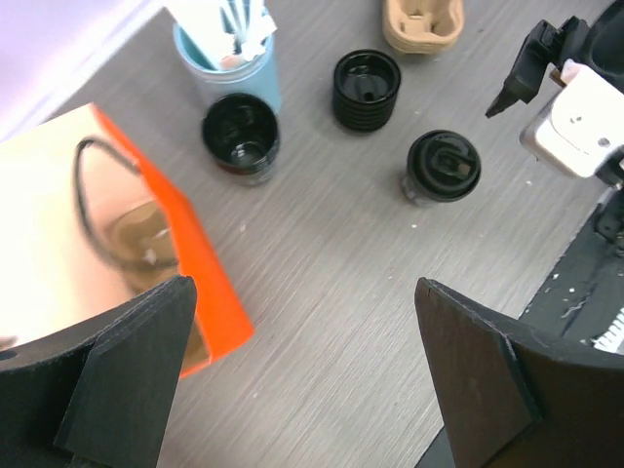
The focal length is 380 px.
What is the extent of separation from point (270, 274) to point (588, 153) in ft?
1.28

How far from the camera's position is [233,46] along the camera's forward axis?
469 mm

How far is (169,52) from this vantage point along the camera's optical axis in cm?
57.9

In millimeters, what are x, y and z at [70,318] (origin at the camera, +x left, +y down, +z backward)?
(212, 72, -332)

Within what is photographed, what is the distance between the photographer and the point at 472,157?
447 millimetres

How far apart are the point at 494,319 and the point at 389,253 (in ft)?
1.45

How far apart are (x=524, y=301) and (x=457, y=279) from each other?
97 mm

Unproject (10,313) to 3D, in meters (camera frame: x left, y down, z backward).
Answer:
(0.215, 0.055, -0.269)

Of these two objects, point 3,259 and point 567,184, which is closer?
point 3,259

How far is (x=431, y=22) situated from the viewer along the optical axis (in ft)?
1.87

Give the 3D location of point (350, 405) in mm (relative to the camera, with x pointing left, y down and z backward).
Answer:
(-49, 221, -500)

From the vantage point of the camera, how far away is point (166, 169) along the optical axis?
54.7 centimetres

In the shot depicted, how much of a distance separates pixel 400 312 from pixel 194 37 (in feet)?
1.39

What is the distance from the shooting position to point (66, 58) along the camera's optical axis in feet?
1.84

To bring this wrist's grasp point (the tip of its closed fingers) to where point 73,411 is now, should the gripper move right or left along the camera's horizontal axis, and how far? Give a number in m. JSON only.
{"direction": "left", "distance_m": 0.042}

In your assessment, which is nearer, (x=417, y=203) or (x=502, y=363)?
(x=502, y=363)

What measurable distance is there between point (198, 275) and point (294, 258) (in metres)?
0.23

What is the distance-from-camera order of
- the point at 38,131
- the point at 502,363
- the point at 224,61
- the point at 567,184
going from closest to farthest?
the point at 502,363
the point at 38,131
the point at 224,61
the point at 567,184

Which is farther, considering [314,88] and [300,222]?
[314,88]

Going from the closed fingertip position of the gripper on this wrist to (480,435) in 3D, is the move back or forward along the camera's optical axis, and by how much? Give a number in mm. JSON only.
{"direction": "back", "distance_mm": 55}

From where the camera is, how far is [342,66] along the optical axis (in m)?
0.50

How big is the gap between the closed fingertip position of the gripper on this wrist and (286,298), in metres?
0.38

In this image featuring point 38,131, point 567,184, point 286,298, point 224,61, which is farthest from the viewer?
point 567,184

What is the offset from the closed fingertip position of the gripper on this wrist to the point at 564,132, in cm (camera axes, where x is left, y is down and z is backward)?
(-14.4, -7.6, -6.3)

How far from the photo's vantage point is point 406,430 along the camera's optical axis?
0.50 m

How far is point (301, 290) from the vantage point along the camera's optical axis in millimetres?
523

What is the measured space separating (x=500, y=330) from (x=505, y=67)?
0.63m
